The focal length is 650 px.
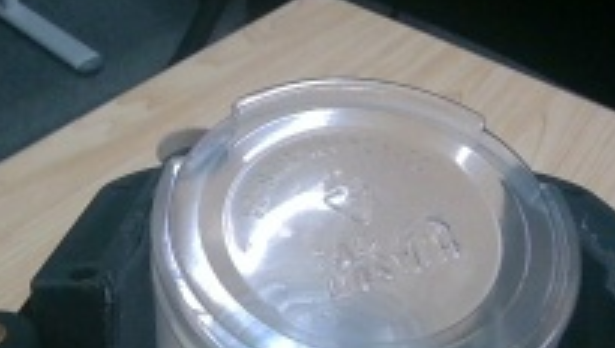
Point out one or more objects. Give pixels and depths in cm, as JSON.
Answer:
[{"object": "top cup", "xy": [364, 289], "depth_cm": 7.8}]

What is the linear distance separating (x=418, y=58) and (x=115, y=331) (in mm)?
510

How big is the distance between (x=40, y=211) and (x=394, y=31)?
343 mm

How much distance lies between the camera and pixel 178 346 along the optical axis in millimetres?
77

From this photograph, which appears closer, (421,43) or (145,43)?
(421,43)

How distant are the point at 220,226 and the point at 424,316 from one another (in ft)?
0.089

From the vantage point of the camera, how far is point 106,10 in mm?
1768

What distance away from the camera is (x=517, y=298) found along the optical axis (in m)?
0.078

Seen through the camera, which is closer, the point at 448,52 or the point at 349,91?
the point at 349,91

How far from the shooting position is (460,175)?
0.299ft

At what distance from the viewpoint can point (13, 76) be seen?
59.17 inches

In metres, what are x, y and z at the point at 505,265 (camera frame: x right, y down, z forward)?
(0.024, 0.011, 0.081)

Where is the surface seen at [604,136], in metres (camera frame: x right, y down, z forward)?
(0.219, -0.027, 0.492)

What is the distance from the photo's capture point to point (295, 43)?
56.1cm

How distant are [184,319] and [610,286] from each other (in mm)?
50

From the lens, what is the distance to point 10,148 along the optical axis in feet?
4.320

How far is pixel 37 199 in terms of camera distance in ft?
1.310

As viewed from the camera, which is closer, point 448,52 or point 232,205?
point 232,205
